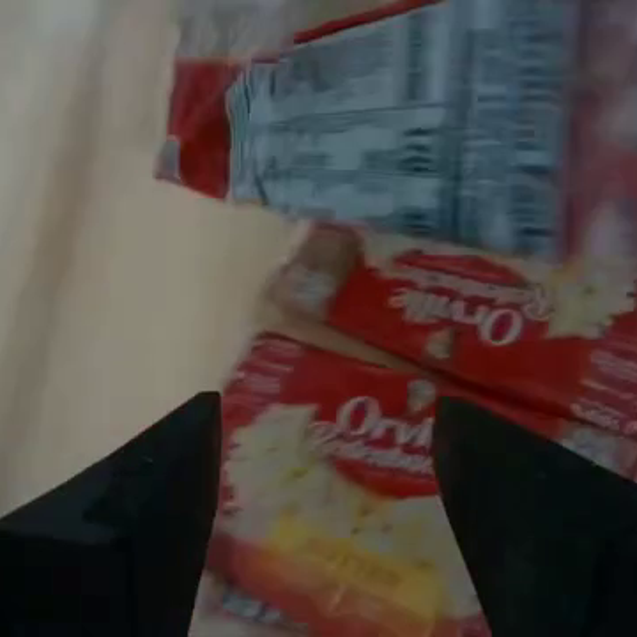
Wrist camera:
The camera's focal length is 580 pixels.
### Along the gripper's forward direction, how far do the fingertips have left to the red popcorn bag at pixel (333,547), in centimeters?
5.6

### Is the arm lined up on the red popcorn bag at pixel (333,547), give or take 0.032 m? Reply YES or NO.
NO

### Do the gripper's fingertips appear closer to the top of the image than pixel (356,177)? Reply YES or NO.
NO

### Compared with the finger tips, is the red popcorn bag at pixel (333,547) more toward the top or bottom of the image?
bottom

